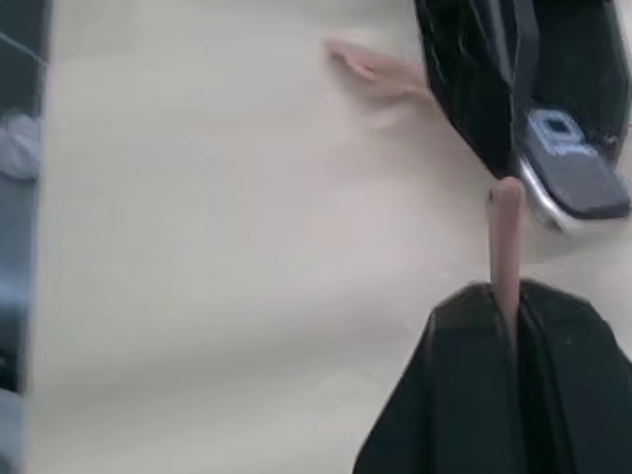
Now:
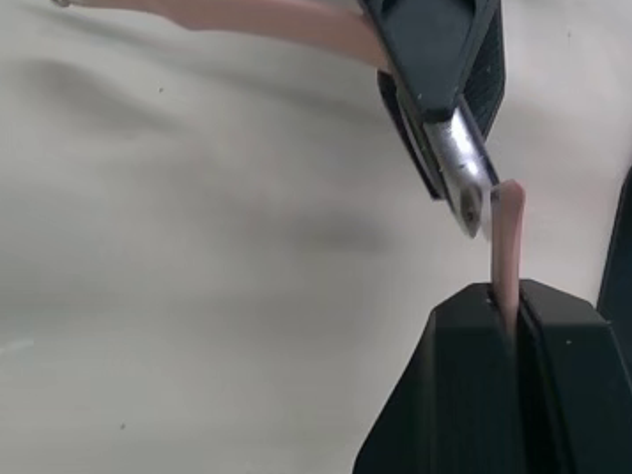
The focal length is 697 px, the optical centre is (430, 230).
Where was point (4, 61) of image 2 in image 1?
[265, 160]
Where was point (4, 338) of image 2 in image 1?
[318, 369]
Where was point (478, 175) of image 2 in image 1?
moved
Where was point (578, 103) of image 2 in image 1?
out of view
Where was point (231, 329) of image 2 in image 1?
hidden
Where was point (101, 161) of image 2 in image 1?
[352, 217]
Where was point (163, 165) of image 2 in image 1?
[399, 207]
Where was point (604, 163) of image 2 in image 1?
out of view
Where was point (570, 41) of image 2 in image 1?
out of view
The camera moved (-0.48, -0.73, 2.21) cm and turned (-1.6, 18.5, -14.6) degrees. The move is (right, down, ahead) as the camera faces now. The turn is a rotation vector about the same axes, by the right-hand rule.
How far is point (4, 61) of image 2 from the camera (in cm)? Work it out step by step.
In image 1: (265, 160)
Lens distortion: too large to triangulate
Depth ≈ 17.8 cm
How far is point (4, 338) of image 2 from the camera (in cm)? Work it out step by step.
In image 1: (318, 369)
Lens distortion: small
Corrected for the turn = (318, 369) rotated by (1.6, -18.5, 14.6) degrees = (34, 297)
Parallax in y = 297 - 338 = -41 px
Pixels from centre = 297 - 230 = 67 px
Depth = (focal length * move down - pixels from centre * move ahead) / parallax = (697 * (-0.73) - 67 * 2.21) / (-41) = (-508.81 - 148.07) / (-41) = -656.88 / (-41) = 16.0 cm
